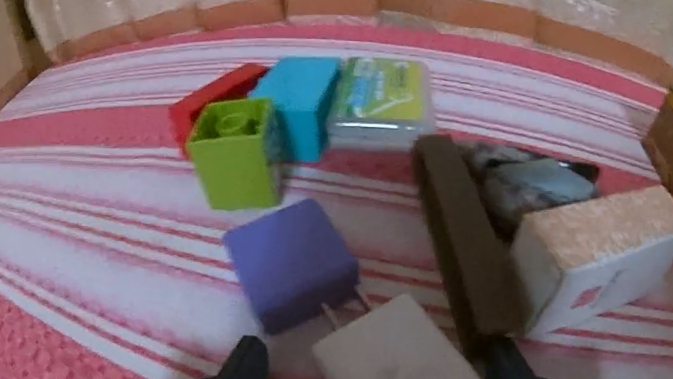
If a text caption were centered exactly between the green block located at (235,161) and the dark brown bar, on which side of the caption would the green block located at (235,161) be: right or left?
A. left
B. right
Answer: A
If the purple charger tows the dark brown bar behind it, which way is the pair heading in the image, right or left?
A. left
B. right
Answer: A
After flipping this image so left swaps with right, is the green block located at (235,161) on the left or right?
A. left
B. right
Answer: B
